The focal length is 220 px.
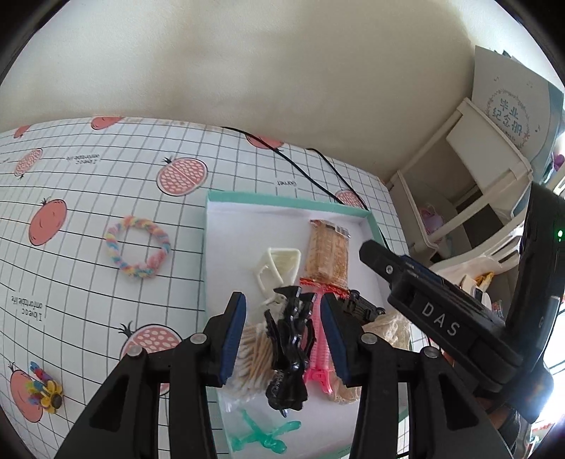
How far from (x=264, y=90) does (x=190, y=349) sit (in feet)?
1.344

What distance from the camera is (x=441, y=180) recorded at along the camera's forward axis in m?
0.484

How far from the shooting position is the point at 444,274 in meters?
0.317

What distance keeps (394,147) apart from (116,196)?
553 millimetres

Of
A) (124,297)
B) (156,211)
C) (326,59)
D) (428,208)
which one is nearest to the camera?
(124,297)

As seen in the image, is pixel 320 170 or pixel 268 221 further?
pixel 320 170

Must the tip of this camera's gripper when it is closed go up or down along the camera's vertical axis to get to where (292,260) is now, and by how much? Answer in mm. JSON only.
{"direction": "up", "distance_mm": 20}

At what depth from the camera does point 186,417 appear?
0.040m

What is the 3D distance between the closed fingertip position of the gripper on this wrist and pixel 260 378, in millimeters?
79

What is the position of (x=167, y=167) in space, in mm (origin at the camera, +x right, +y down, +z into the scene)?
(-149, -99, 244)

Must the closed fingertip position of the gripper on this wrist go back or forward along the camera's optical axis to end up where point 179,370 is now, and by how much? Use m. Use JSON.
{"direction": "back", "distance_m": 0.073}

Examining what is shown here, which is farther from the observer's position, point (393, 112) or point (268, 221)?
point (393, 112)

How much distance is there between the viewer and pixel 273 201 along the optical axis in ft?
0.818

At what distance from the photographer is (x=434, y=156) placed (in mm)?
411

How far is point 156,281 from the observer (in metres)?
0.182

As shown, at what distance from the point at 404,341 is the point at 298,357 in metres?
0.139

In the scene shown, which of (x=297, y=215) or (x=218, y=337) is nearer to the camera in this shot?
(x=218, y=337)

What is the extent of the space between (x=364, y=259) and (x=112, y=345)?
23.0 cm

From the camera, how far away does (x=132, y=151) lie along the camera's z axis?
9.21 inches

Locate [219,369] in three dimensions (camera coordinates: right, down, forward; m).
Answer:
(-0.022, 0.045, 0.065)

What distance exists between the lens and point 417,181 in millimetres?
489

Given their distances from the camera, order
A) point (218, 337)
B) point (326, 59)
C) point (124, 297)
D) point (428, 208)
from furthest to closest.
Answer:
point (428, 208) > point (326, 59) > point (124, 297) > point (218, 337)

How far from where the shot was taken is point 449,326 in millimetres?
70

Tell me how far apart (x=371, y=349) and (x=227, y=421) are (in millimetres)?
163

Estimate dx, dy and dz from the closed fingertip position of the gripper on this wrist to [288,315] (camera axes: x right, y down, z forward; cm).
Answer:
(0.5, 2.0, 2.9)

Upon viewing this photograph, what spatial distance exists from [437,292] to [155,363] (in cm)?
12.7

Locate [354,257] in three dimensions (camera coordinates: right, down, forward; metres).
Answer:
(0.099, 0.020, 0.285)
